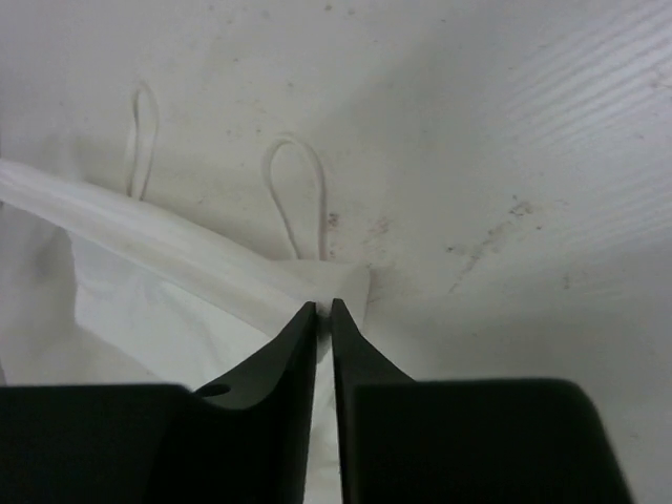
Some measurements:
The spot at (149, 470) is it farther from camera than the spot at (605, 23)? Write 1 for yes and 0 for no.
0

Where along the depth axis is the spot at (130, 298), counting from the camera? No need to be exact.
367 mm

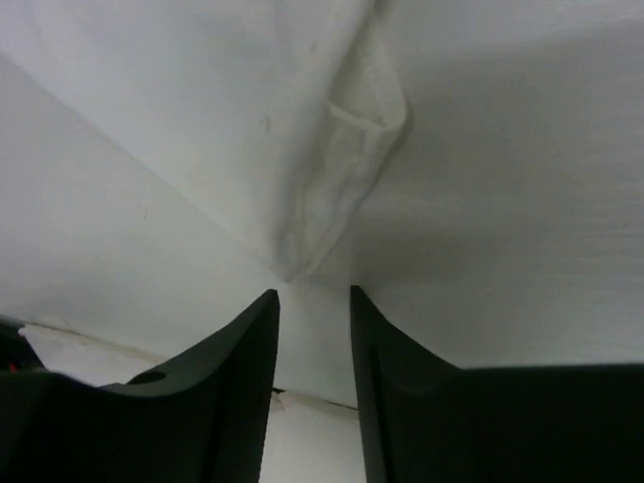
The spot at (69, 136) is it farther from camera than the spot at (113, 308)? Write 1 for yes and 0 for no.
0

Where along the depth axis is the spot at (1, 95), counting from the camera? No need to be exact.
209 mm

